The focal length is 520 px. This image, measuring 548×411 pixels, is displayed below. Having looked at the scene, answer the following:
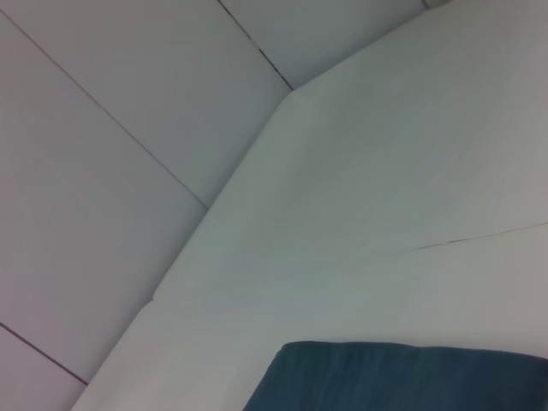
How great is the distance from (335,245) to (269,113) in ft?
2.19

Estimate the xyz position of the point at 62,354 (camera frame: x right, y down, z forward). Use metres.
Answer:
(-0.345, 0.235, 0.833)

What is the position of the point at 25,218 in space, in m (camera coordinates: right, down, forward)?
(-0.402, 0.018, 0.830)

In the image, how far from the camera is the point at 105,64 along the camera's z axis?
0.95m

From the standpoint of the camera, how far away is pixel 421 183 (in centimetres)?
54.8

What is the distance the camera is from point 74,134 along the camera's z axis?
900 mm

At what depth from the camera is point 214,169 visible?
3.525 ft

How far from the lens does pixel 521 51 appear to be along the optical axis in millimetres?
599

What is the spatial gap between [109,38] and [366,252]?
692 millimetres

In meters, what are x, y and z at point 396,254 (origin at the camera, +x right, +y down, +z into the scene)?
(0.111, 0.045, 0.491)

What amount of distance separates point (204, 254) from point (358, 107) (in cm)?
35.2

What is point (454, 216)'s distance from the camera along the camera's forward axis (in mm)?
472

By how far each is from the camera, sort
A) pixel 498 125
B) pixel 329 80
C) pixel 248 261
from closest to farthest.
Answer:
pixel 498 125, pixel 248 261, pixel 329 80

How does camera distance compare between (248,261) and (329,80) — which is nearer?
(248,261)

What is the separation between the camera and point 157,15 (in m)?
1.03

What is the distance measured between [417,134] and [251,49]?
2.139 feet

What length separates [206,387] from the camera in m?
0.57

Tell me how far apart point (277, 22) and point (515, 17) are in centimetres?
55.5

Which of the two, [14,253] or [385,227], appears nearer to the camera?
[385,227]

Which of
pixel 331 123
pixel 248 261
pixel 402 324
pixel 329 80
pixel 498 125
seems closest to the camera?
pixel 402 324

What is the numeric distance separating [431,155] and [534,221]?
0.19 metres

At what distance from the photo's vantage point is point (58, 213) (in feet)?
2.83

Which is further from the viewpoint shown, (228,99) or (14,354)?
(228,99)
